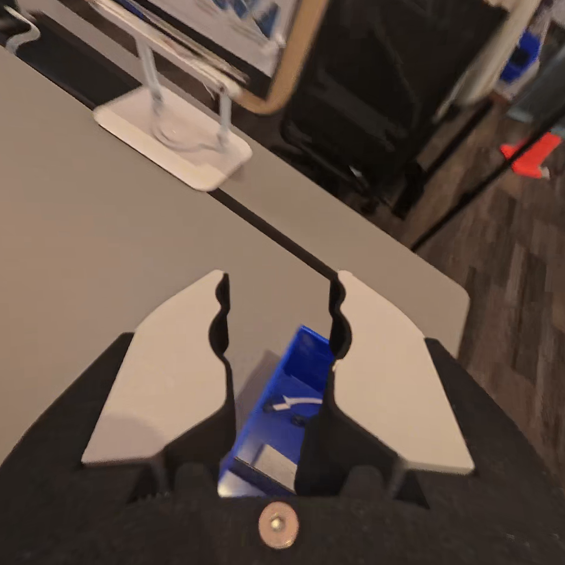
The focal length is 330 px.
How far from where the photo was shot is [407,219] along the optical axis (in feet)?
6.353

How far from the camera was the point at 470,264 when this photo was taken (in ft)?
6.257

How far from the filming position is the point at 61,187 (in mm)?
463

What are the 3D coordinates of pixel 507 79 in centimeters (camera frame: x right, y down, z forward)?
(89.7, -80.0, 135.6)

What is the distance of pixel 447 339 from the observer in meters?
0.548

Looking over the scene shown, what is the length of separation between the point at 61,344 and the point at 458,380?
16.03 inches

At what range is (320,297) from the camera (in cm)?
50.9

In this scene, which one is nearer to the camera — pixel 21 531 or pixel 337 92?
pixel 21 531

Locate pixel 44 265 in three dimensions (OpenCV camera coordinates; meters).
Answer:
(-0.291, -0.019, 0.400)

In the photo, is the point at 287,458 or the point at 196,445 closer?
the point at 196,445

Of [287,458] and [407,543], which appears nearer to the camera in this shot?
[407,543]

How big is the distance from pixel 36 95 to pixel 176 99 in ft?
0.712

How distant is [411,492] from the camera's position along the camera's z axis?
59mm

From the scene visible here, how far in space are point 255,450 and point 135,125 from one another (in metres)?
0.540

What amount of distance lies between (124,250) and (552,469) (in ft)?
6.092

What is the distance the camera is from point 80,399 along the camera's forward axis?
7.1 cm

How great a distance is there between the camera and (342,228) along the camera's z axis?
0.604 m
